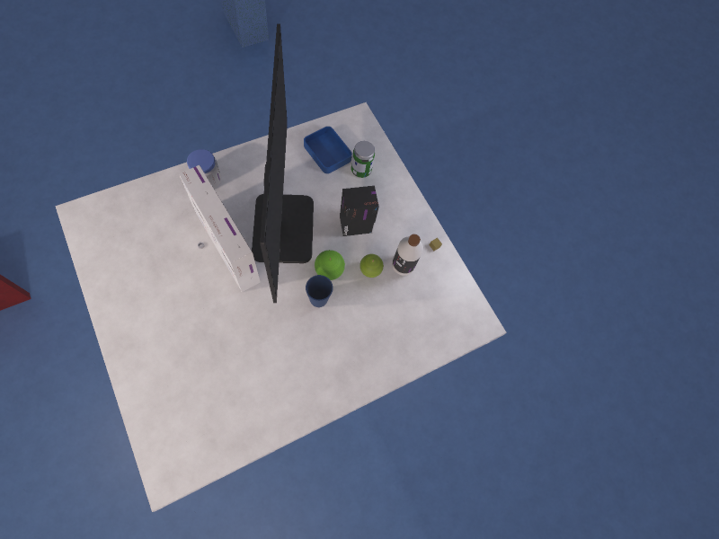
Is the cup located at [319, 290] more than 1 m from where the picture was taken? Yep
The box located at [220, 228] vs the jar located at [206, 164], which is nearer the lens? The box
So how far away from us is point [287, 182] in this picture, in metres? Roughly 1.48 m
Which lies at the greater depth: point [368, 467] or point [302, 221]? Point [368, 467]
Camera distance of the bottle located at [407, 254], in metres? Roughly 1.29 m
